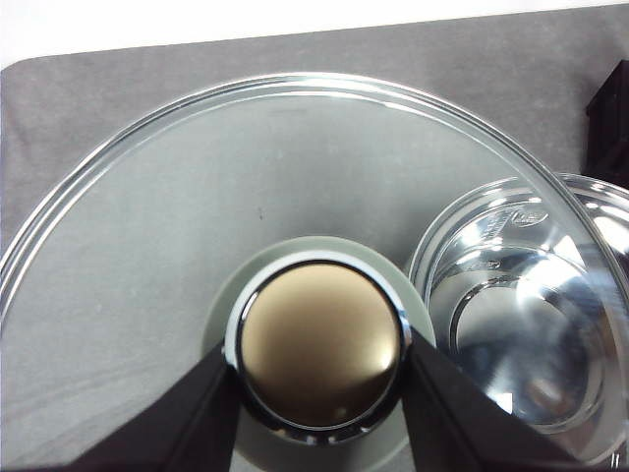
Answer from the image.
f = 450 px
Answer this for the image: point (208, 375) closer to the camera than point (424, 16)?
=> yes
I'd like the distance from the camera to point (396, 201).
=> 518 mm
Need depth of point (145, 375) from the camera.
=> 431 mm
Judging by depth only, is point (555, 166) nearer to the viewer than point (257, 261)?
=> no
How far do you reckon point (128, 132) is from point (208, 375)?
=> 109 mm
